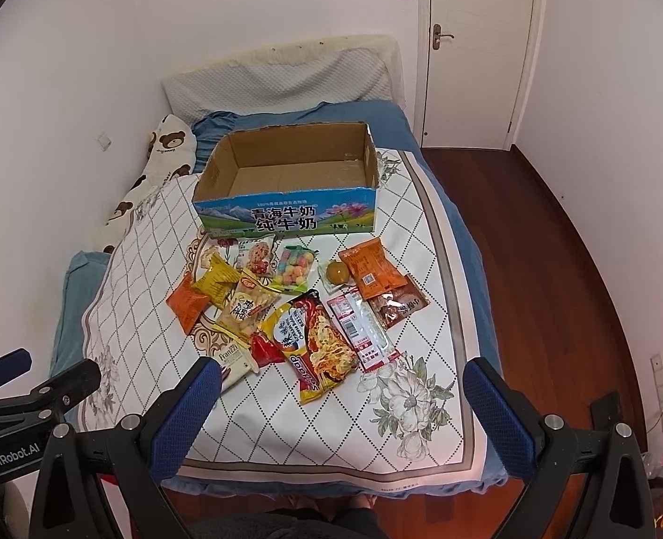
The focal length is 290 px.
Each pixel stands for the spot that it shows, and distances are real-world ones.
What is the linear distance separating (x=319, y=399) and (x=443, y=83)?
190.9 centimetres

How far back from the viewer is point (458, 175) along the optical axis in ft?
5.594

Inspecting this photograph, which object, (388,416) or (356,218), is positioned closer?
(388,416)

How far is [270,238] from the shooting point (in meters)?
0.558

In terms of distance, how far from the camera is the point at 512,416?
0.234ft

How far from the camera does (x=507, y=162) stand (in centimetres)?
178.2

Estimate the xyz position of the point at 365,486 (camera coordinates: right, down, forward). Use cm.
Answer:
(5.5, 37.6, 40.0)

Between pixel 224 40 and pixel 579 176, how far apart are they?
224.6 cm

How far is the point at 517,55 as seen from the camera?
1203 millimetres

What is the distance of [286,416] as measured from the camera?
16.34 inches

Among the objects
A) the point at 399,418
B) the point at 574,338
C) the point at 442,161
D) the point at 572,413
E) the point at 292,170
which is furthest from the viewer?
the point at 442,161

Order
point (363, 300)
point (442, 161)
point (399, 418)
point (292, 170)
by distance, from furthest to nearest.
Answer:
point (442, 161) > point (292, 170) > point (363, 300) > point (399, 418)

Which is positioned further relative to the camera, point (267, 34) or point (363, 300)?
point (267, 34)

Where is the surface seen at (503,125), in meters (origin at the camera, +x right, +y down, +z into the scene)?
(1.260, -1.081, 1.691)

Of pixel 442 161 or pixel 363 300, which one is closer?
pixel 363 300

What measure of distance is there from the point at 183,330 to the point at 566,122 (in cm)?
208.5

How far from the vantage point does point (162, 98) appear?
1406 mm

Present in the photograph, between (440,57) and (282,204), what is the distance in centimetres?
164.6

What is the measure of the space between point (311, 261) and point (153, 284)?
37.1cm

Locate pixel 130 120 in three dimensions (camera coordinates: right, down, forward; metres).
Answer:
(-1.112, -0.824, 1.161)

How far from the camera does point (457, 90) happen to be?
1.521 m

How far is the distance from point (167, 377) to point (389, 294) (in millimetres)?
440

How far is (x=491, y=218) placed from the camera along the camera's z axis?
4.857 feet
